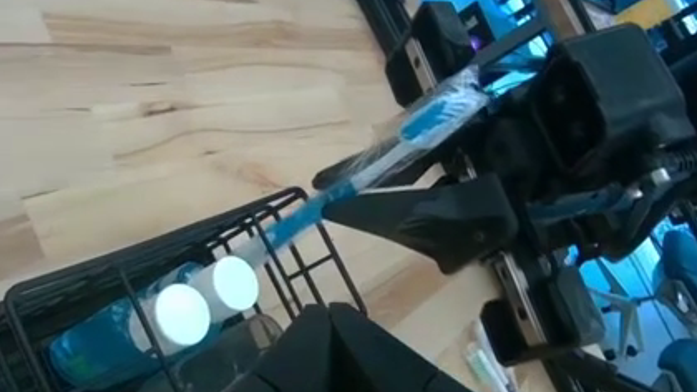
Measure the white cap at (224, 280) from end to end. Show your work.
Actual size ≈ 2.1 cm
Edge pixels: (214, 264), (243, 311)
Size in the image = √((243 - 214)² + (311 - 264)²) = 55 px
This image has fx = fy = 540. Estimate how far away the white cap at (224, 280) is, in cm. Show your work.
Distance = focal length × actual size / size in the image = 540 × 2.1 / 55 = 20.6 cm
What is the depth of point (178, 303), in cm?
19.2
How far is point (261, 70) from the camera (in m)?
0.456
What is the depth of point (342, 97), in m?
0.529
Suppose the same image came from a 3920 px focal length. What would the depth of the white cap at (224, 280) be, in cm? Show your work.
Distance = focal length × actual size / size in the image = 3920 × 2.1 / 55 = 149.7 cm
